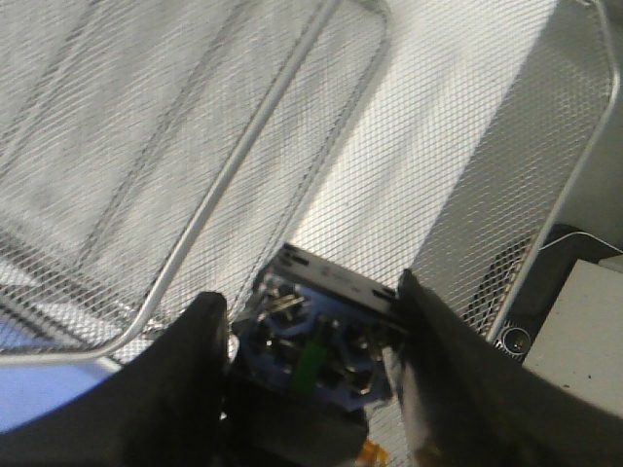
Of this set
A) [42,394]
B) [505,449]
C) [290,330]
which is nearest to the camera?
[505,449]

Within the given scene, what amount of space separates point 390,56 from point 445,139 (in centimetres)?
7.6

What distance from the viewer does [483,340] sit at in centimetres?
9.1

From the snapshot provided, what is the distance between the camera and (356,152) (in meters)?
0.363

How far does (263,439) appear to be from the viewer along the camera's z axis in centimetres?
10.5

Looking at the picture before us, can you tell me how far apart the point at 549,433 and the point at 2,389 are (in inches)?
15.88

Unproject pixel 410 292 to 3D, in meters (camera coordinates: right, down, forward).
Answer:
(0.024, 0.019, 0.115)

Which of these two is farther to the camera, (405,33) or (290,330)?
(405,33)

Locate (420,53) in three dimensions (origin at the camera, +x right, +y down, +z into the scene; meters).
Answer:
(0.082, -0.121, 0.366)

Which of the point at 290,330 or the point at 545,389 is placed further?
the point at 290,330

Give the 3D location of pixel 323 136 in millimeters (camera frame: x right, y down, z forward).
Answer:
(9, -58, 364)

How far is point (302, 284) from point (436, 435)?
1.59 inches

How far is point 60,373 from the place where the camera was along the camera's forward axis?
0.352 meters

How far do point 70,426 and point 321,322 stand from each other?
56 mm

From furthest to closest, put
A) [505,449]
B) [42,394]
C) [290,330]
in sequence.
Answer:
[42,394], [290,330], [505,449]

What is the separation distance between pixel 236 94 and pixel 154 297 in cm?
19.8

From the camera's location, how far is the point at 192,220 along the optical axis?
207 millimetres

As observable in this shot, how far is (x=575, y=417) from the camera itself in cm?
6.6

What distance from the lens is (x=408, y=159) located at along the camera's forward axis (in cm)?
36.0

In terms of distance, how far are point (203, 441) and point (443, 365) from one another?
0.167ft

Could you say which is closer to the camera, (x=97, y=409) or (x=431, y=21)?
(x=97, y=409)

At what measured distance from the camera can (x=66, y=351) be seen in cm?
19.3

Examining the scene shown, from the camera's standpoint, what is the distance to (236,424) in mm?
106
